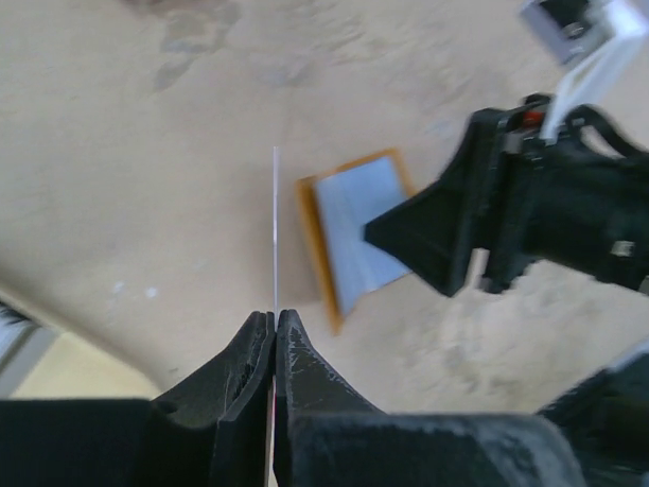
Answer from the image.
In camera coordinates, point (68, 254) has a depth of 28 centimetres.
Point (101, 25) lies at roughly 30 centimetres from the camera.
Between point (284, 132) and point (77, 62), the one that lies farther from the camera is point (284, 132).
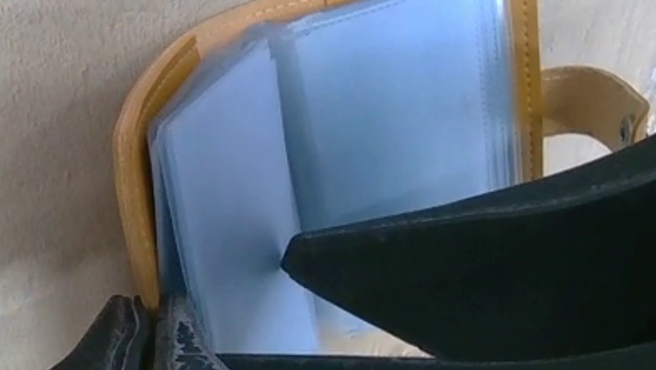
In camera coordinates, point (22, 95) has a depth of 15 centimetres.
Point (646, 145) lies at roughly 15 centimetres from the camera.
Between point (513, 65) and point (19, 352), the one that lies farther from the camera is point (513, 65).
